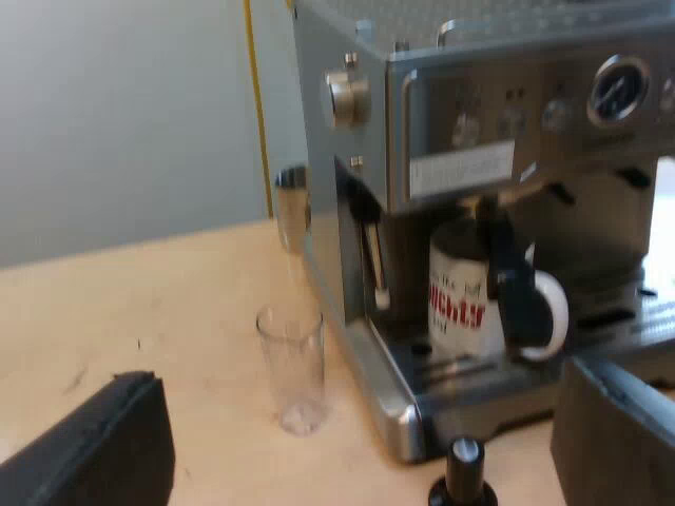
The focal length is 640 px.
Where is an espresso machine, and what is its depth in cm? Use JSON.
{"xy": [533, 105], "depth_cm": 38.7}
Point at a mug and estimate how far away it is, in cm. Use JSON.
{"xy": [467, 322], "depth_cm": 50.5}
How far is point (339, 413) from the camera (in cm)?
55.4
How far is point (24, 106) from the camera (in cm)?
101.7
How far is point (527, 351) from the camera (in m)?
0.507
